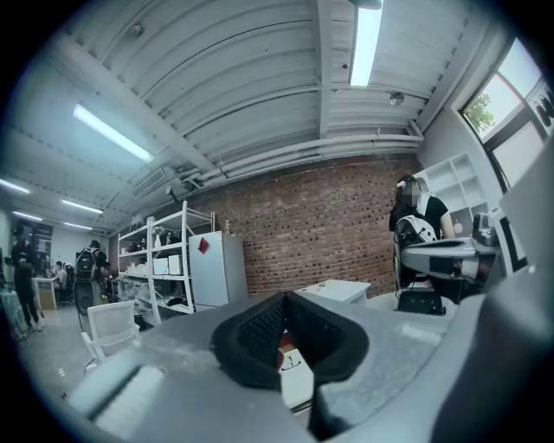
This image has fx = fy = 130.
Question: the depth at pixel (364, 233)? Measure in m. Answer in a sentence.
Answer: Seen from the camera, pixel (364, 233) lies at a depth of 1.56 m.

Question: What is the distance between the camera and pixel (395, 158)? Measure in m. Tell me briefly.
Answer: The photo places pixel (395, 158) at a depth of 1.61 m.

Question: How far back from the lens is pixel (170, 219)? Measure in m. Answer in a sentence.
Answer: Seen from the camera, pixel (170, 219) lies at a depth of 1.53 m.

